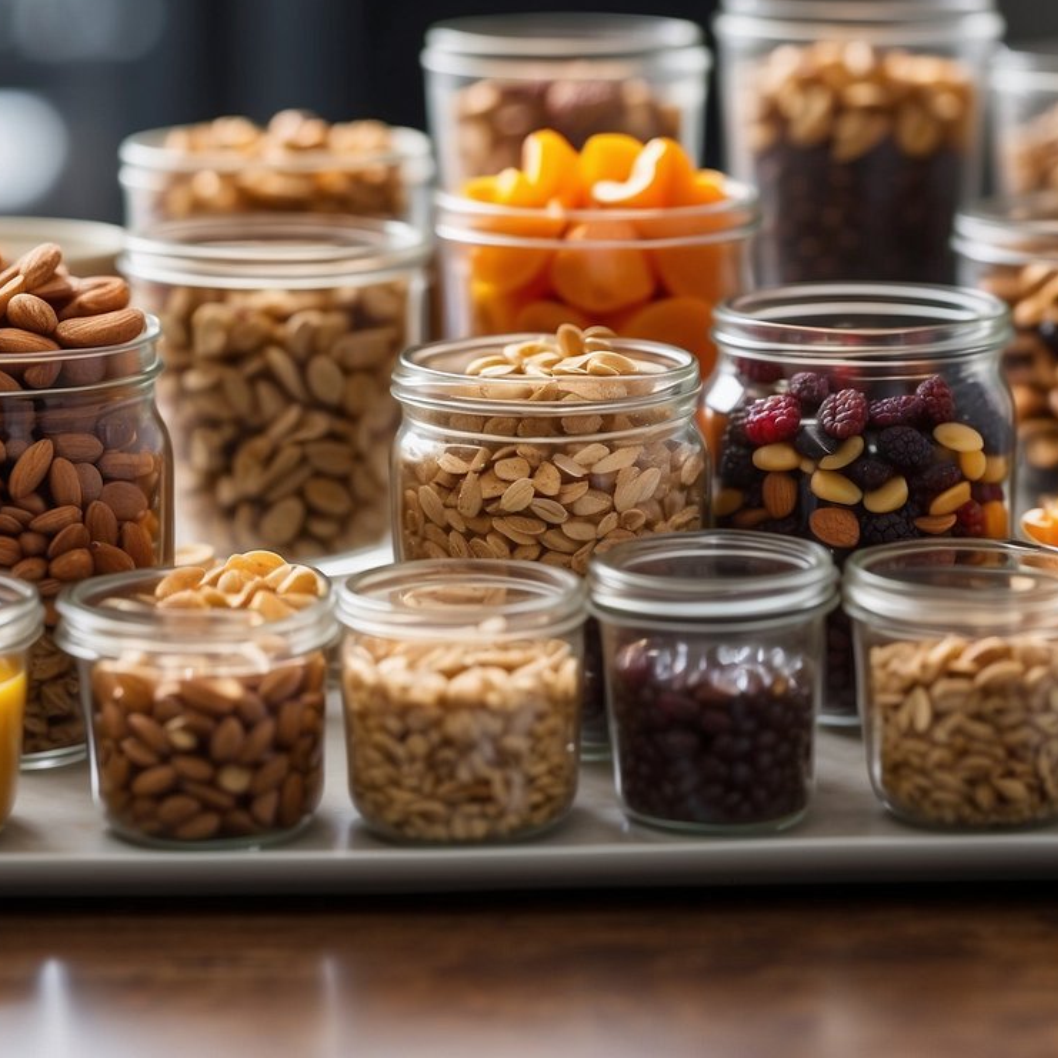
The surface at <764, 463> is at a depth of 105 cm.
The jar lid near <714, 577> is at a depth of 100 cm.
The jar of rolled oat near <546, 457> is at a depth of 103 cm.
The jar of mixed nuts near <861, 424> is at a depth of 104 cm.
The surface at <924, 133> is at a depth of 125 cm.
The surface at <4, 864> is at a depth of 96 cm.
